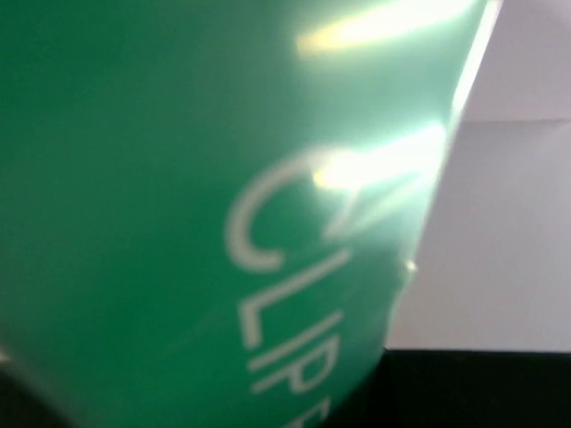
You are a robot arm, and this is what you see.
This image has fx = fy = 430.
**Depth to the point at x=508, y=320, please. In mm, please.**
It's about 605 mm away.

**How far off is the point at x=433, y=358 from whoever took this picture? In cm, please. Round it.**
Approximately 3 cm.

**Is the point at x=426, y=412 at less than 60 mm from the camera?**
Yep.

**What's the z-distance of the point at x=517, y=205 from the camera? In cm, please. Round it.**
It's about 68 cm away.

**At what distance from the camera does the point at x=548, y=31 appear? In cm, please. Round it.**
About 63 cm from the camera.

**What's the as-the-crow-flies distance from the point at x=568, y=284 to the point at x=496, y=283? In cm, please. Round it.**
Roughly 9 cm.

